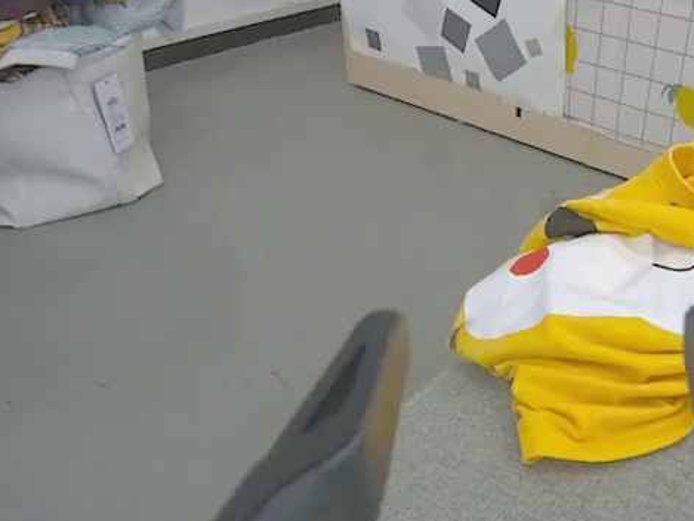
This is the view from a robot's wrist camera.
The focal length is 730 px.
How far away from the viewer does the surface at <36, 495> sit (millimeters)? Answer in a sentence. The surface at <36, 495> has a depth from the camera of 788 mm.
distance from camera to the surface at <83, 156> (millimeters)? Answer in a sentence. From the viewpoint of this photo, the surface at <83, 156> is 1202 mm away.
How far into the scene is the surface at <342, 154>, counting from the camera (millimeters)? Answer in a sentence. The range from the camera to the surface at <342, 154> is 1387 mm.
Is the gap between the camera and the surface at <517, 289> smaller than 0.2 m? nope
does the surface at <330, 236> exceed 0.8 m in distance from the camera yep
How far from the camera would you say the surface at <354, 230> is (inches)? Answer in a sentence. The surface at <354, 230> has a depth from the camera of 45.6 in.
